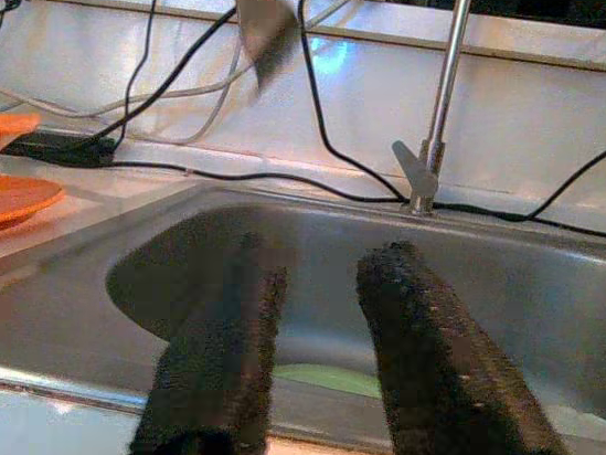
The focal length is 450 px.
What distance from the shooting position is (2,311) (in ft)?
0.53

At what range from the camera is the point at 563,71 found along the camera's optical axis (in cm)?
52.6

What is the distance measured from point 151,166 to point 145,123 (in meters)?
0.06

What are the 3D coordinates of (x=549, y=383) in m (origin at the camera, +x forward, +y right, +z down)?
(0.461, 0.255, 0.162)

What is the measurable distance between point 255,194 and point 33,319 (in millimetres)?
347

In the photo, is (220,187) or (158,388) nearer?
(158,388)

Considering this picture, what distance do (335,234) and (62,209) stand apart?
0.883 feet

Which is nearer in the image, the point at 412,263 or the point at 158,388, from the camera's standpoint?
the point at 158,388

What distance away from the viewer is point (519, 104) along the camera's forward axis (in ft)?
1.77

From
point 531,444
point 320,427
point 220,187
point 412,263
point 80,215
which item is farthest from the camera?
point 220,187

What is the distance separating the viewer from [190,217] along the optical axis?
0.39 meters

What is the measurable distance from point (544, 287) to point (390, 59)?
31.2cm

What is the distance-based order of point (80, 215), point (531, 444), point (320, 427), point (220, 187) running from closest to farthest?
point (531, 444) → point (320, 427) → point (80, 215) → point (220, 187)

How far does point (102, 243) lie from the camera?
0.26m

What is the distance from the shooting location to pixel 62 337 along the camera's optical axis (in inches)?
5.93

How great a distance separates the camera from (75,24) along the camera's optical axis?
547mm

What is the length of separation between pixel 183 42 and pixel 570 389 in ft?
1.90

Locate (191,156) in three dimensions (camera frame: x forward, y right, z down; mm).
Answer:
(569, -144, -92)

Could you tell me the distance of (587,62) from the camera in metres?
0.50

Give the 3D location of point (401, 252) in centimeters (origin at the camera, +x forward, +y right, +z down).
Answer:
(10.1, 2.2, 0.6)

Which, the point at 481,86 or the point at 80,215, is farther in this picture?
the point at 481,86

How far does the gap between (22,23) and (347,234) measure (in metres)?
0.49

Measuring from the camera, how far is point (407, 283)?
83mm
